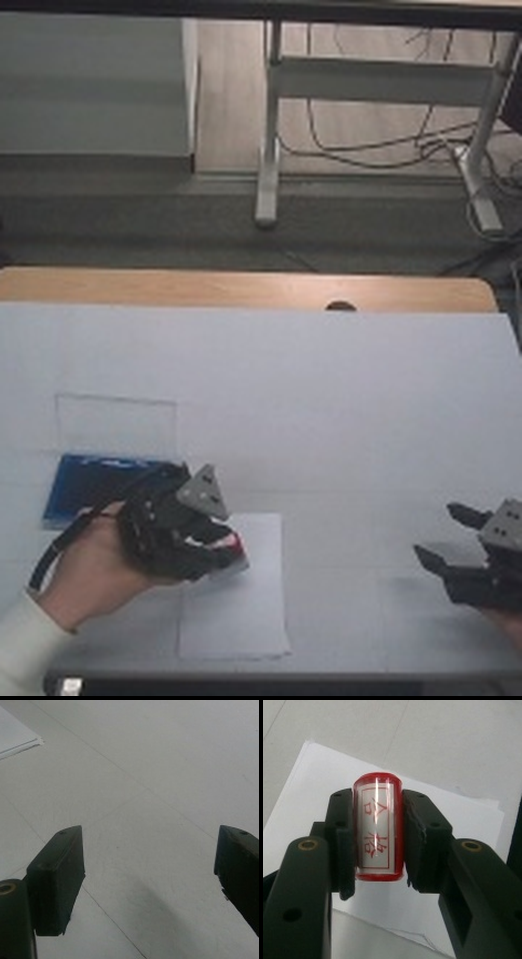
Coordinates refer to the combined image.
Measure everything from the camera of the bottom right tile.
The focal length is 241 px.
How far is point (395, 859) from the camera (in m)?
0.102
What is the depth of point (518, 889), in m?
0.061
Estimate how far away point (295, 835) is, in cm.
16.5
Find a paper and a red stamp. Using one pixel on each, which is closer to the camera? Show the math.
Paper: at (469, 821), depth: about 17.4 cm
Red stamp: at (378, 830), depth: about 10.1 cm
Comparison: 10.1 < 17.4
Closer: red stamp
